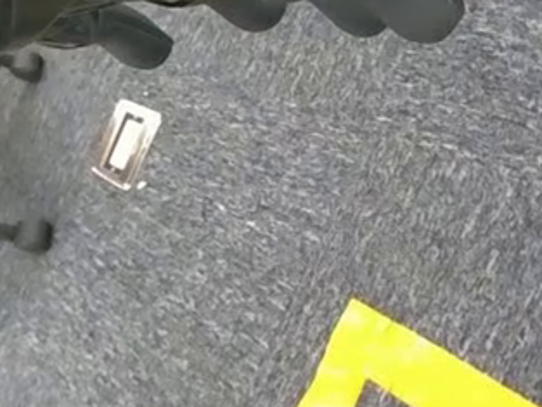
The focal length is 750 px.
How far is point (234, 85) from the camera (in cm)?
78.4
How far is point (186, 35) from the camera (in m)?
0.853
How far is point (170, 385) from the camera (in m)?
0.764
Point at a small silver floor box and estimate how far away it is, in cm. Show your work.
Position in the image: (127, 142)
Edge pixels: (112, 184), (140, 105)
Span in pixels = √((140 − 112)² + (184 − 105)²) = 84 px
Real span ≈ 9.8 cm
Depth = focal length × real span / span in pixels = 750 × 9.8 / 84 = 87.5 cm
